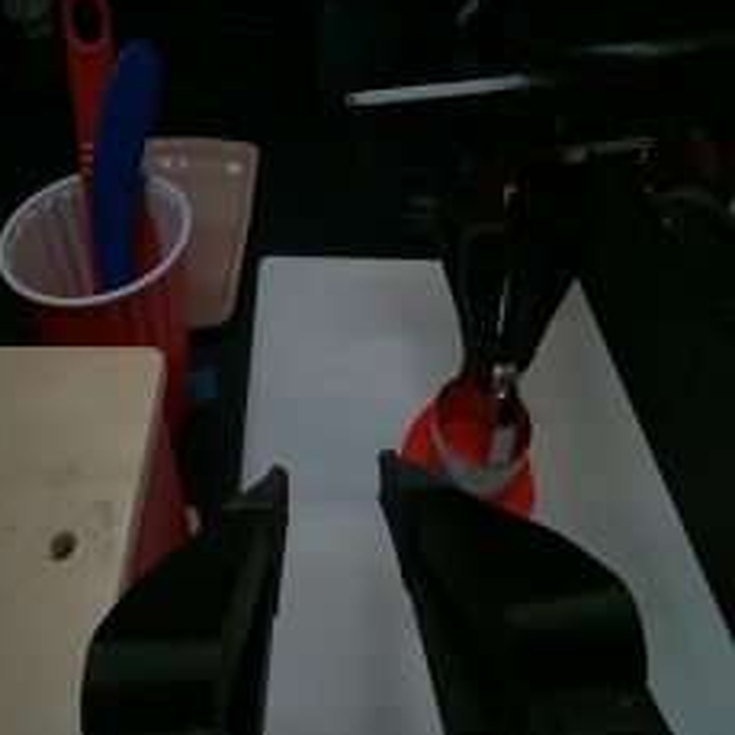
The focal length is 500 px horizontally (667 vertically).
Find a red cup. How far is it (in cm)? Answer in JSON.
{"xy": [43, 248], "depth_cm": 27.8}
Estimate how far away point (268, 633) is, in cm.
11.6
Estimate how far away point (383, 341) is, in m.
0.37
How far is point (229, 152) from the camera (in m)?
0.50
